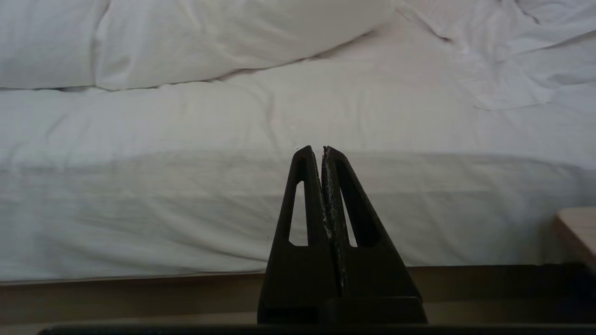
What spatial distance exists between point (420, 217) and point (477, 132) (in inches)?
5.50

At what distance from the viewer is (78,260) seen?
469 mm

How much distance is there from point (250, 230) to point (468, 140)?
1.080ft

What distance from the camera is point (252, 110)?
0.437 meters

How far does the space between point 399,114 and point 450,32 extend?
35.1cm

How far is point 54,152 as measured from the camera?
15.79 inches

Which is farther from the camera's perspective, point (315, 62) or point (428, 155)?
point (315, 62)

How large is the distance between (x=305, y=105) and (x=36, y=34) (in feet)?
1.330

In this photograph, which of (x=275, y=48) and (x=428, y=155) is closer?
(x=428, y=155)

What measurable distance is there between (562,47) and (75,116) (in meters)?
0.728

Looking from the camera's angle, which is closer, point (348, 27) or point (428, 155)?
point (428, 155)

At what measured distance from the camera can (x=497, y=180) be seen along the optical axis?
0.408 m

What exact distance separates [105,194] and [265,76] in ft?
1.006

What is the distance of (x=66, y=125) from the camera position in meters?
0.425

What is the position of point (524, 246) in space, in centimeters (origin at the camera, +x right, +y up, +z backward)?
(36.0, -12.5, -47.4)

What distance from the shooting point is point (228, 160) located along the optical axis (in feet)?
1.324

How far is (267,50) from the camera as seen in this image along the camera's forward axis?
520mm

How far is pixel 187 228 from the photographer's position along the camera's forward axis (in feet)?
1.446

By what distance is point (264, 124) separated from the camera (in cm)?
41.9

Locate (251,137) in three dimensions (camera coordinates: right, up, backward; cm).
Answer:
(-6.5, 4.2, -40.8)

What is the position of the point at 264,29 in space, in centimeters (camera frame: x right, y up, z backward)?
(-5.8, 23.0, -49.6)
